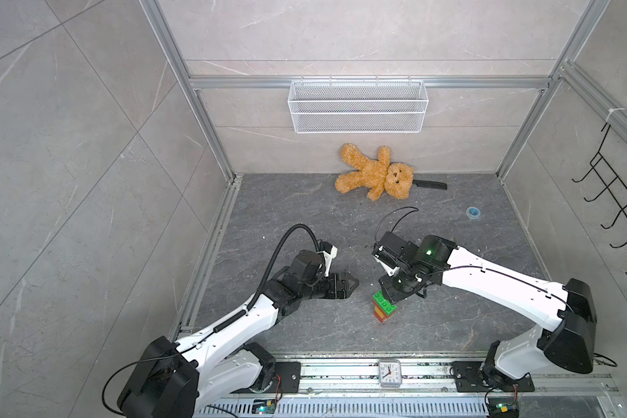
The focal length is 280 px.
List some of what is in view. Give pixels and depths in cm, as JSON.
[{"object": "blue tape roll", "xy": [472, 212], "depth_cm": 110.1}, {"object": "small white desk clock", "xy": [390, 374], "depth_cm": 74.5}, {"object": "black comb", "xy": [441, 185], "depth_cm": 119.9}, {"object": "brown teddy bear", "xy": [381, 177], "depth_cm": 113.6}, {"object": "white wire mesh basket", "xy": [407, 108], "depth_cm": 90.7}]
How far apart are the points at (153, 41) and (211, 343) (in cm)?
83.4
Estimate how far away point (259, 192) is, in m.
1.173
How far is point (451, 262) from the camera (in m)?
0.506
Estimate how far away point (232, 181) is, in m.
1.253
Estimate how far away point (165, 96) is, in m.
0.856
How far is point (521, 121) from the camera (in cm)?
107.8
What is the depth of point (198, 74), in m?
0.931
